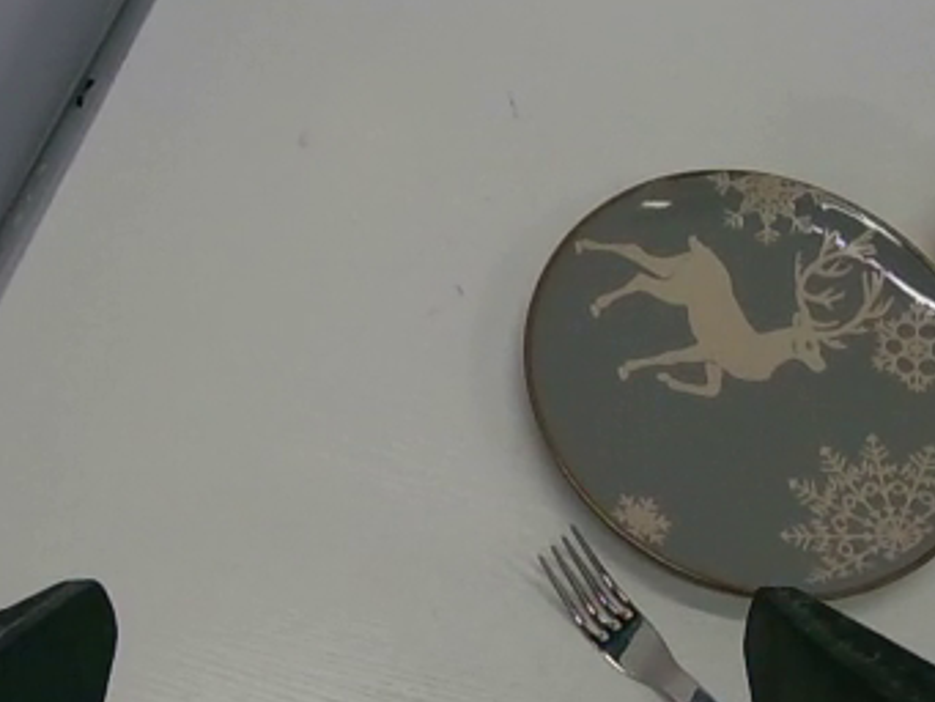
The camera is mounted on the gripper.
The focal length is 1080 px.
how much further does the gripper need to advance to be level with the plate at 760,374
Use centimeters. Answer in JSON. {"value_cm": 26.3}
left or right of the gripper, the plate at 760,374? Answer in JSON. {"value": "right"}
